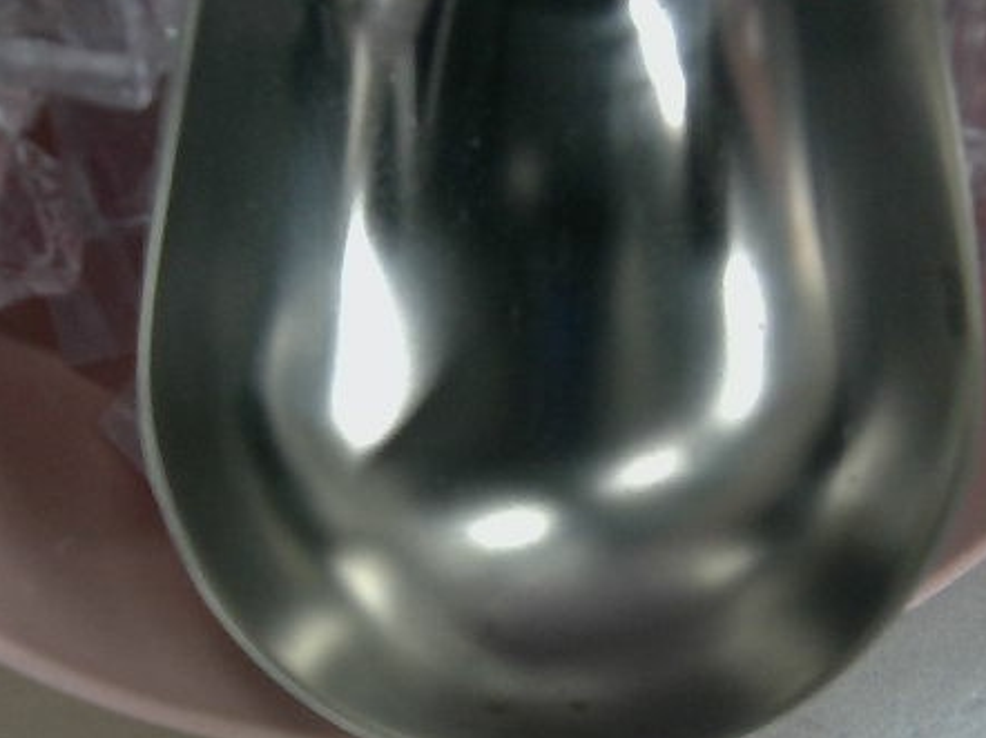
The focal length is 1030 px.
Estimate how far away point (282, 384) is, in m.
0.117
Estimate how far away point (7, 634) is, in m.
0.129
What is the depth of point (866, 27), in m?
0.118
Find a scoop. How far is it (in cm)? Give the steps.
Position in the image: (561, 333)
Endpoints: (163, 510), (946, 510)
Span in the image = 946 − 163 = 783 px
Actual span ≈ 9.3 cm
Distance = focal length × actual span / span in the image = 1030 × 9.3 / 783 = 12.2 cm
